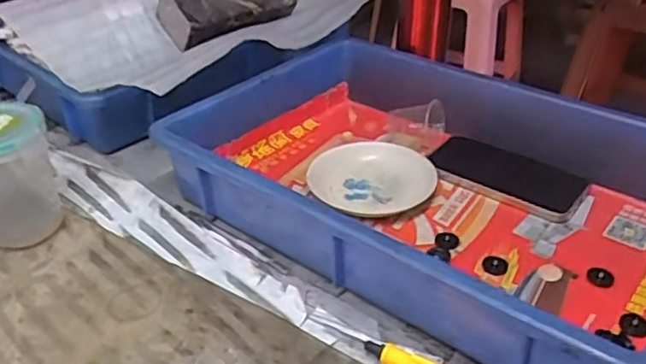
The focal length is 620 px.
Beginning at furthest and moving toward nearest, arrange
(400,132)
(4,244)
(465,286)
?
(400,132)
(4,244)
(465,286)

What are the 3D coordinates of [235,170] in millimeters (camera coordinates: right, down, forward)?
(-68, -9, 485)

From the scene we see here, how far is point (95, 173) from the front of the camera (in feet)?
1.990

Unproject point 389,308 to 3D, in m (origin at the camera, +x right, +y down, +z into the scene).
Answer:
(0.049, 0.093, 0.458)

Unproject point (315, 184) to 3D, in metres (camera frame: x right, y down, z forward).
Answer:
(-0.007, 0.003, 0.564)

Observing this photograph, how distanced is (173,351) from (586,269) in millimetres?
319

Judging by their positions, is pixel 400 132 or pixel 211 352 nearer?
pixel 211 352

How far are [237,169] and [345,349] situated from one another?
15.9cm

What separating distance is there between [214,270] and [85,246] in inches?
4.55

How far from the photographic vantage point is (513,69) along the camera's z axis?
1.983 metres

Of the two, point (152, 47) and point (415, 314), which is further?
point (152, 47)

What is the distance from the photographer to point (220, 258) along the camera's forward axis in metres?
0.514

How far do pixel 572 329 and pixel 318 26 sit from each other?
483 millimetres

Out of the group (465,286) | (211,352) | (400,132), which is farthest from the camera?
(400,132)

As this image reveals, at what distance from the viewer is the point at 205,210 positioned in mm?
560

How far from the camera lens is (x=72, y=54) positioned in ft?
2.044

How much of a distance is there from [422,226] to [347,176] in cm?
9.2

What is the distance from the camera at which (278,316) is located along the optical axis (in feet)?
1.518

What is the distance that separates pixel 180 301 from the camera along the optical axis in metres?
0.475

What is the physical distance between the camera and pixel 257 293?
48.3 centimetres

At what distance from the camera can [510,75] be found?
2017 millimetres

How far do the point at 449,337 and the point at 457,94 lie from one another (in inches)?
11.16
